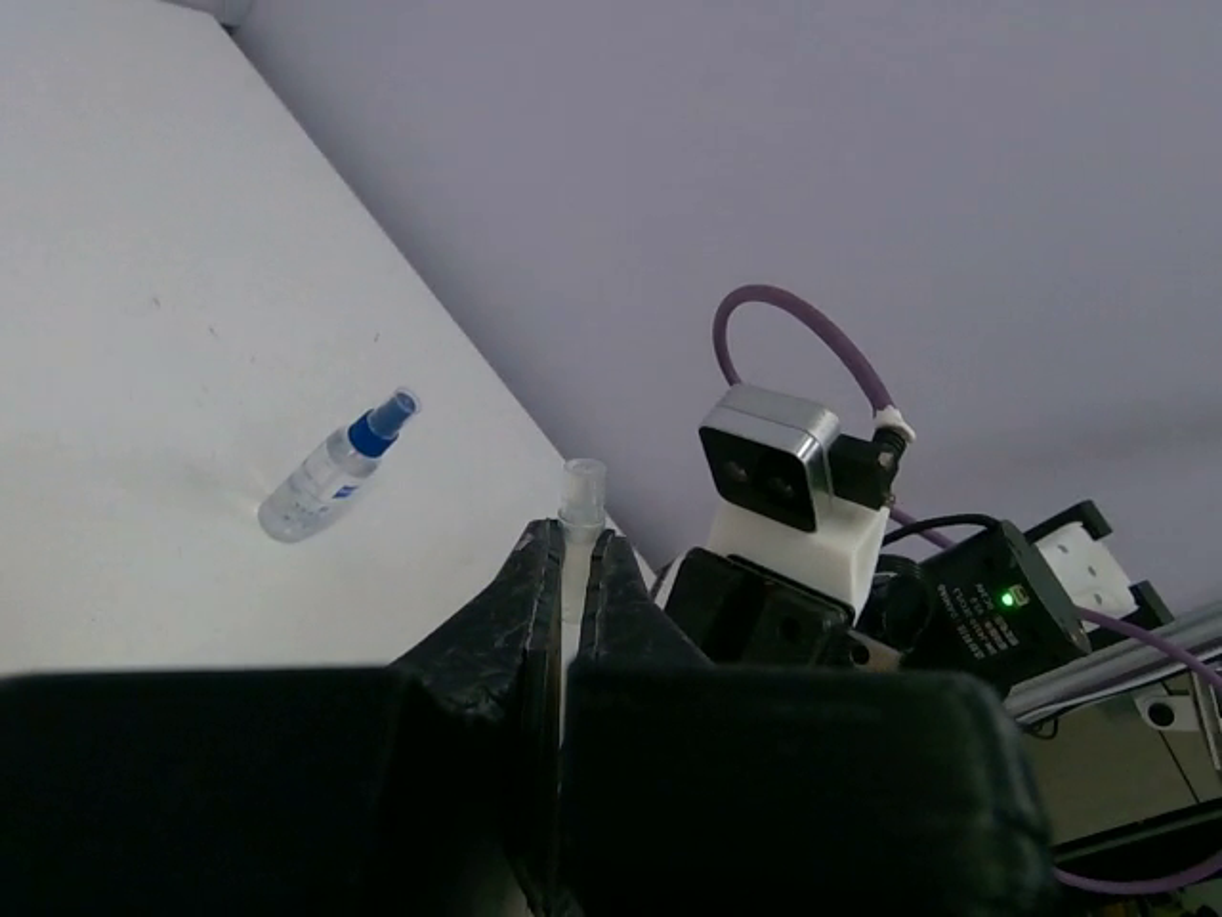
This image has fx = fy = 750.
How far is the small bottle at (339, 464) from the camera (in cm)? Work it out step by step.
Real size ≈ 3.0 cm
Edge pixels: (320, 445), (359, 484)
Apparent size = √((359 − 320)² + (484 − 445)²) = 55 px
Depth = focal length × real size / apparent size = 750 × 3.0 / 55 = 40.9 cm
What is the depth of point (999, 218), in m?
0.60
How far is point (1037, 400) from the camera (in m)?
0.64
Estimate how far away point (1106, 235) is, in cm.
57.9
